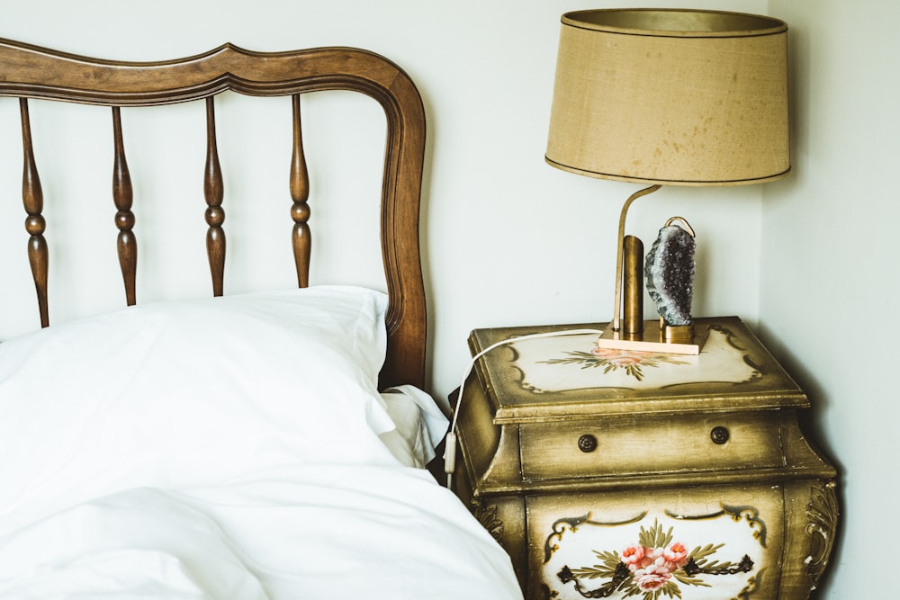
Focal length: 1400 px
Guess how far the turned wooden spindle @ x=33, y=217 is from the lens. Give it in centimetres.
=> 215.5 centimetres
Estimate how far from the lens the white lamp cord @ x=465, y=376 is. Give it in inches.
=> 86.1 inches
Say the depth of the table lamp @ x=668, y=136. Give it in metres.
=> 1.955 metres
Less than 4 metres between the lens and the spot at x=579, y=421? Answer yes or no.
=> Yes
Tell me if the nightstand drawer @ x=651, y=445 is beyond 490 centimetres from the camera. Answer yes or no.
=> No
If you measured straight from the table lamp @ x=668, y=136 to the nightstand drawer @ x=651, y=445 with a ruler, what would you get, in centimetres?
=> 44.7 centimetres
